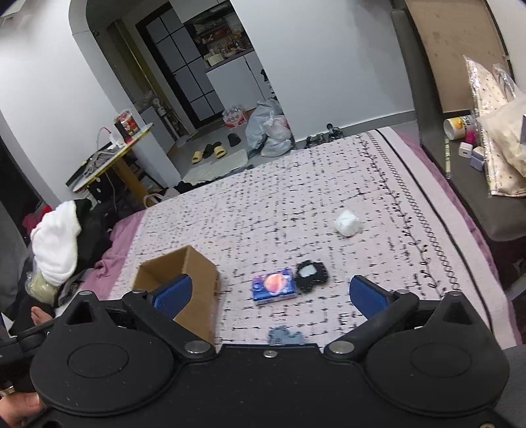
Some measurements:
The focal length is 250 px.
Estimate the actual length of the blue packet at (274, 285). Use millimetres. Roughly 73 millimetres.
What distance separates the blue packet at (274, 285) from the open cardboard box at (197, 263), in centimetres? Roughly 13.8 centimetres.
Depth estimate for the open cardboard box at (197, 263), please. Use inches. Roughly 15.9 inches.
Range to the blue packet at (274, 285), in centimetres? Roughly 39.6 centimetres.
